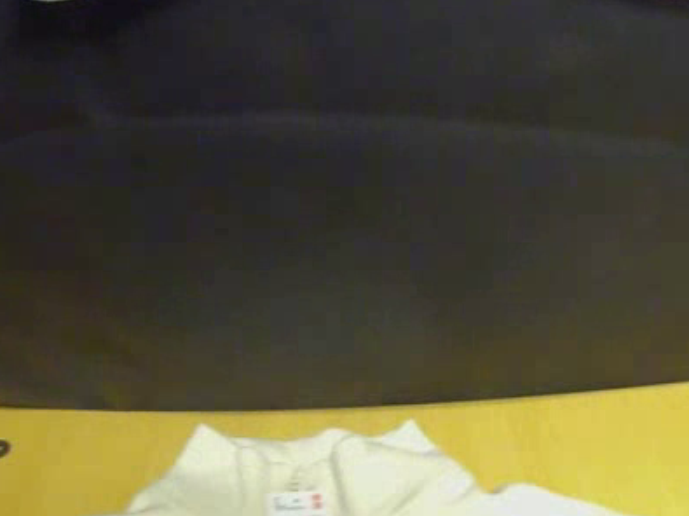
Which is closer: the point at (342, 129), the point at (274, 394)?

point at (342, 129)

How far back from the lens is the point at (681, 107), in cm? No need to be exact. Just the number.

22

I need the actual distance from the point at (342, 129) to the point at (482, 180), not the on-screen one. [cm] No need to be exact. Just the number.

7

